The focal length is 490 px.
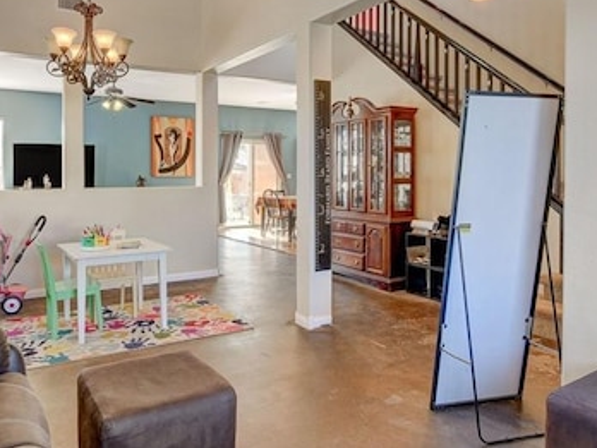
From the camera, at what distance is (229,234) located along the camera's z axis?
33.7 ft

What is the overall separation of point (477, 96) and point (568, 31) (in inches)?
19.1

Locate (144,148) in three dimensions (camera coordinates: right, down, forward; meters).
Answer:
(-3.10, -1.52, 9.51)

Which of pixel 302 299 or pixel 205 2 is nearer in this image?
pixel 302 299

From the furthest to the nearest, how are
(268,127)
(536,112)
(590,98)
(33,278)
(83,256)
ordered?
(268,127)
(33,278)
(83,256)
(536,112)
(590,98)

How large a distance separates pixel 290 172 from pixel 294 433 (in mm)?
9731

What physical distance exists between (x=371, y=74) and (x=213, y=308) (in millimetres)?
3647

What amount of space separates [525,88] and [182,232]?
4288 millimetres

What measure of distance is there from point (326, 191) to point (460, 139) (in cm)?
169

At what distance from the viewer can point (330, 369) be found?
344 cm

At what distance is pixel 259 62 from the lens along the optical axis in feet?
22.1

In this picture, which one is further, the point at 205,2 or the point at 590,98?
the point at 205,2

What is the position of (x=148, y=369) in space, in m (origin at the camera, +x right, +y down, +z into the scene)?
(-0.63, 0.60, 2.06)

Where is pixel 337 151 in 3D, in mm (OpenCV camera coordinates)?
(479, -947, 6327)

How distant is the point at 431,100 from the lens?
5.41 m

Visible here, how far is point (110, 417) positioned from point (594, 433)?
5.67ft

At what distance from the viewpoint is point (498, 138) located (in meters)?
2.66

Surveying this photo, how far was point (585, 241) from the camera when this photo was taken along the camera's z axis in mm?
2375

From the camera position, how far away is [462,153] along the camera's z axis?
2.61 m

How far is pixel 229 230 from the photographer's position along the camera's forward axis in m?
10.8

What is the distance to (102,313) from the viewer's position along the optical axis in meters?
4.35

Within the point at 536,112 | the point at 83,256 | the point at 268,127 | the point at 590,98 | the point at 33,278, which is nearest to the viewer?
the point at 590,98

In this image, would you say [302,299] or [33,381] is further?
[302,299]
